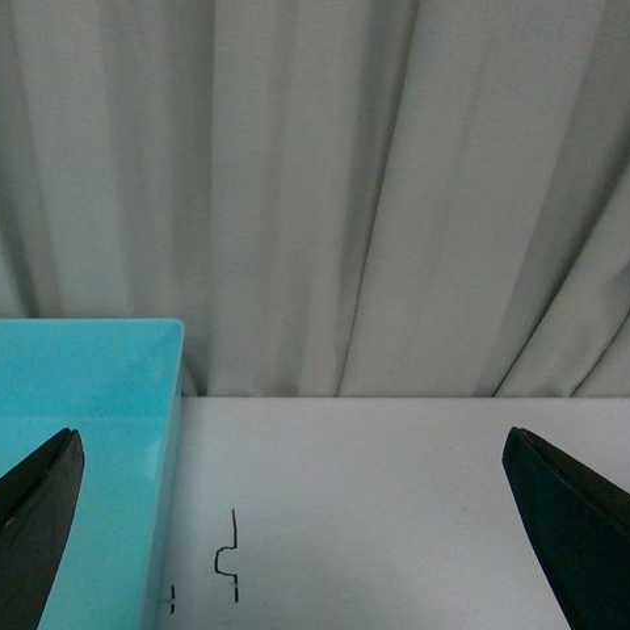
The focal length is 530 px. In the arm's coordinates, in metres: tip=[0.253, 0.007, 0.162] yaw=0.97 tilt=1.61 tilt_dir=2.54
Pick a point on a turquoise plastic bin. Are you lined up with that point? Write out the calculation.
Turquoise plastic bin: at (167, 433)
Spot straight below the gripper: below the image
Error right in the image ≈ -0.051 m
Error up in the image ≈ 0.189 m
Image right, in the arm's axes = (cos(yaw), sin(yaw)) = (cos(0.97), sin(0.97)) = (0.565, 0.825)
Image up, in the arm's axes = (-sin(yaw), cos(yaw)) = (-0.825, 0.565)
Move = error right · image right + error up · image up = -0.051 · (0.565, 0.825) + 0.189 · (-0.825, 0.565) = (-0.185, 0.065) m
Target = tip + move = (0.253, 0.007) + (-0.185, 0.065) = (0.068, 0.072) m
Length of the move = √((-0.185)² + 0.065²) = 0.196 m
Lined up (within 0.02 m)? 0.196 ≥ 0.02, so no
